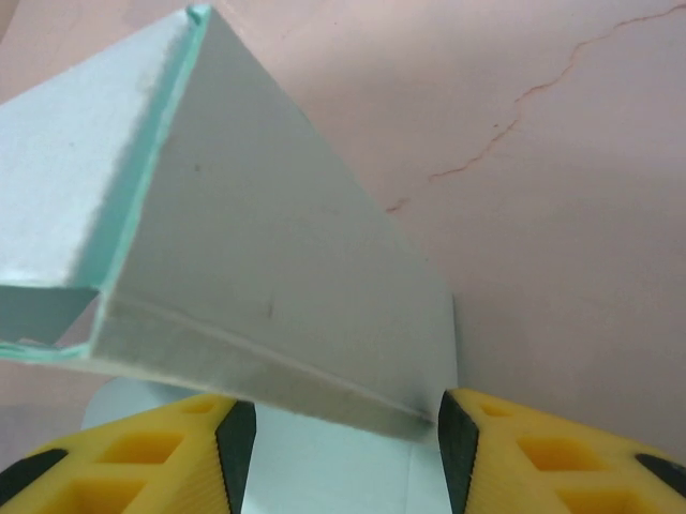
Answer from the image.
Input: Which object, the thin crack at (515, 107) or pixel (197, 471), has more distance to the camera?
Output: The thin crack at (515, 107).
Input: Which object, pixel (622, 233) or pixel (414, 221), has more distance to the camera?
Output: Pixel (414, 221).
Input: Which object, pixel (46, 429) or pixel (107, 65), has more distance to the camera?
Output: Pixel (46, 429).
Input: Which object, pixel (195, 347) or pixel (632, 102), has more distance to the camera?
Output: Pixel (632, 102).
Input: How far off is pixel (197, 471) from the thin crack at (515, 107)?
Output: 5.1 inches.
